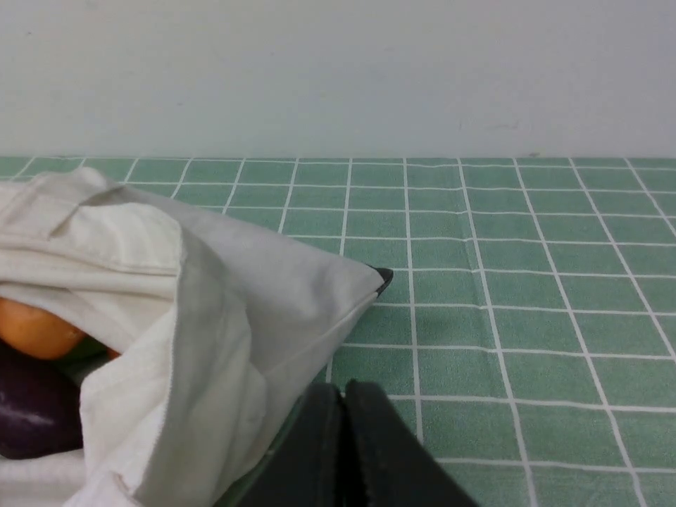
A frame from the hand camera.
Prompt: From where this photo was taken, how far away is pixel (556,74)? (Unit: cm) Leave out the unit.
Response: 53.3

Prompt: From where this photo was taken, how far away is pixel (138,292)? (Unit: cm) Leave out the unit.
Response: 24.9

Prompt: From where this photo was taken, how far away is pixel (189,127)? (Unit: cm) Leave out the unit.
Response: 57.9

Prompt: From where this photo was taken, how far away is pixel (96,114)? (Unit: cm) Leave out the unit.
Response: 57.6

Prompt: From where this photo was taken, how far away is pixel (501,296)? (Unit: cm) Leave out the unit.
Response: 41.5

